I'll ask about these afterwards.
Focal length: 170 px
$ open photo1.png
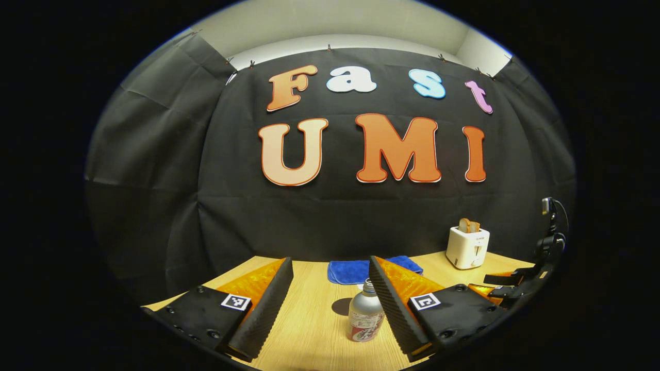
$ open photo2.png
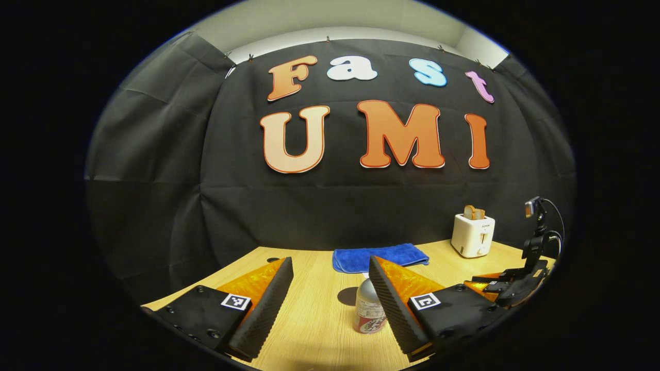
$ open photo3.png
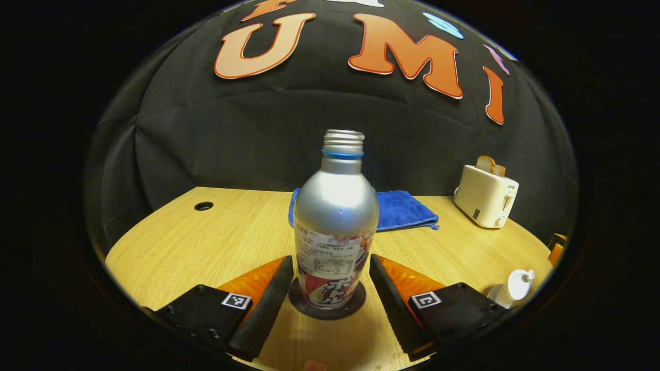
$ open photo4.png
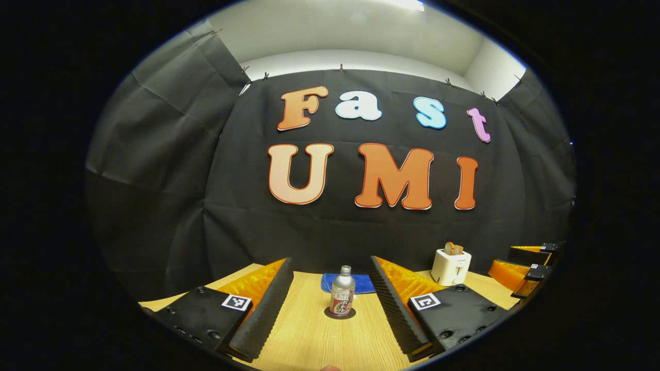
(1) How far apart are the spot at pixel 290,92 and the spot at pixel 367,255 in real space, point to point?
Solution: 1.072 m
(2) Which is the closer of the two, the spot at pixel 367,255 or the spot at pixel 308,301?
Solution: The spot at pixel 308,301
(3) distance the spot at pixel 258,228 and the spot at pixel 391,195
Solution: 0.600 m
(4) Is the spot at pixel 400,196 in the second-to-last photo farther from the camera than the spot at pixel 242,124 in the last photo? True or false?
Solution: False
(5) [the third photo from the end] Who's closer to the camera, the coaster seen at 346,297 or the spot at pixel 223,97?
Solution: The coaster seen at 346,297
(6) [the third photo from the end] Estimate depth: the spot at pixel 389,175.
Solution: 0.553 m
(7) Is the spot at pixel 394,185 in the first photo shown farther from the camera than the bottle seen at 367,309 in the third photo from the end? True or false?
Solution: True
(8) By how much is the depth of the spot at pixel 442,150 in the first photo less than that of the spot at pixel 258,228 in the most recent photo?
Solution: 0.131 m
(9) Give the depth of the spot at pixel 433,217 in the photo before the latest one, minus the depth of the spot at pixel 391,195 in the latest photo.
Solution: -0.331 m
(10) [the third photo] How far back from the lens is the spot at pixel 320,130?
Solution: 0.347 m
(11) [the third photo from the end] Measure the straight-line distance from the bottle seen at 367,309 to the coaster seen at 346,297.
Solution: 0.156 m
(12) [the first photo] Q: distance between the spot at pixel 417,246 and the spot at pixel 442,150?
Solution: 0.465 m
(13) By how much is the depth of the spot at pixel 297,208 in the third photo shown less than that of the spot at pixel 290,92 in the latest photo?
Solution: 0.728 m
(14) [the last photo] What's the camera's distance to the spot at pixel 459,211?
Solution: 0.581 m
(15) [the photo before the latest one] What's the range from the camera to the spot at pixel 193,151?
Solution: 0.340 m
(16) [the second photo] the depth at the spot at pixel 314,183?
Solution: 0.584 m
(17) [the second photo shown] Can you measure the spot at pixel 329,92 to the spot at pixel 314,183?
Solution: 0.436 m
